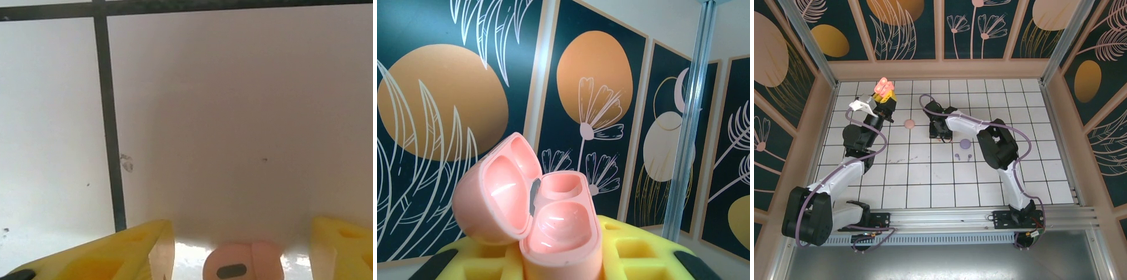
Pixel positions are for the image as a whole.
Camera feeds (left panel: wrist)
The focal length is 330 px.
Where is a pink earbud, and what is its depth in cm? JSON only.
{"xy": [241, 271], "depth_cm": 8.6}
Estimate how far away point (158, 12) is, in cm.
8.8
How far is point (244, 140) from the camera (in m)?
0.091
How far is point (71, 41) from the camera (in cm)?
9.3
